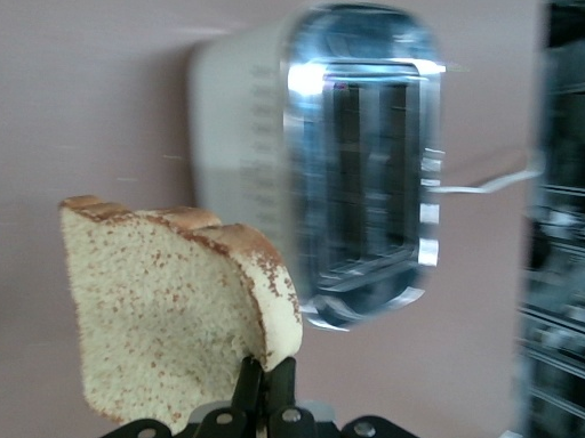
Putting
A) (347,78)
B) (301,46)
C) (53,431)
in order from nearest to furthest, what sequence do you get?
(301,46) < (347,78) < (53,431)

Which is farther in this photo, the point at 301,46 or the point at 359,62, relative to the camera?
the point at 359,62

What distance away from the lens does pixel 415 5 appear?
0.577m

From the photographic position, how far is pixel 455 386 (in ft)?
2.622

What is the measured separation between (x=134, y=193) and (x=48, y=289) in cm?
11.1

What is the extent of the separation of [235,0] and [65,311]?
1.108 feet

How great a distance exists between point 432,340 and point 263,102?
0.566 metres

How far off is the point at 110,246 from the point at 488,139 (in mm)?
682

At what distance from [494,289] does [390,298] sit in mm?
532

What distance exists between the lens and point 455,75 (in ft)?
2.122

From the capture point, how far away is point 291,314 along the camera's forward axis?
5.87 inches

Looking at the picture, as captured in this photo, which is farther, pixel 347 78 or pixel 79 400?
pixel 79 400

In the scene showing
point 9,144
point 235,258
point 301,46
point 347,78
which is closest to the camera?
point 235,258

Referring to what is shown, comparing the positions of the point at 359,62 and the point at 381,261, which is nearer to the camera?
the point at 359,62

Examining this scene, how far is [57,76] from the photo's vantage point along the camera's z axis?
0.363 metres

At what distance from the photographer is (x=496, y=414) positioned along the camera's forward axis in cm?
91.4

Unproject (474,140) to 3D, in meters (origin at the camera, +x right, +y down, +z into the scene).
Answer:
(0.291, -0.125, 0.700)

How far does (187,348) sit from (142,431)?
6.0 cm

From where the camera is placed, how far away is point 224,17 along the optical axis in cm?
43.3

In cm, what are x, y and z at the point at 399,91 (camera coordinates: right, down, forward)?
(8.3, -9.9, 34.4)

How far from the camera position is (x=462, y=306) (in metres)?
0.765

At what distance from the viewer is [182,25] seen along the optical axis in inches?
16.21

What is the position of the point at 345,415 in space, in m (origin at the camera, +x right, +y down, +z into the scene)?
(0.078, 0.288, 0.642)
